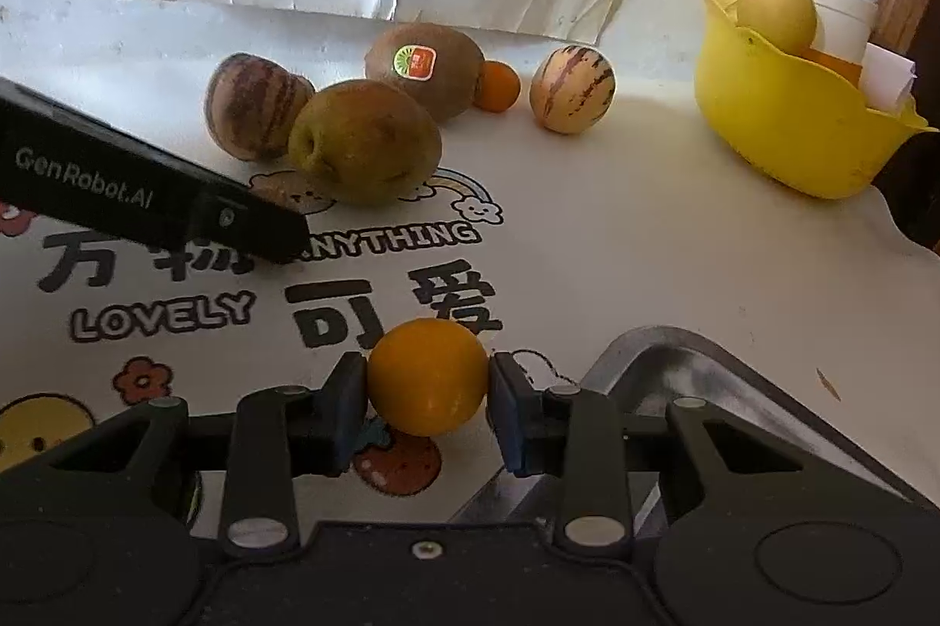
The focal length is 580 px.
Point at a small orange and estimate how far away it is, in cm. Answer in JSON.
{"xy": [496, 85], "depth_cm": 33.3}
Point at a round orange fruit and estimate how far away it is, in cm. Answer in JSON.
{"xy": [427, 376], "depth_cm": 12.9}
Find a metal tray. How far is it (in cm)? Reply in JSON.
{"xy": [729, 391], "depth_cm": 19.3}
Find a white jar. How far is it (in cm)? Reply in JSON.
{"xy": [837, 7], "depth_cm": 29.2}
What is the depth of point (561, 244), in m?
0.256
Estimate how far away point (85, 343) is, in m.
0.159
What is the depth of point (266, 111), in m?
0.225
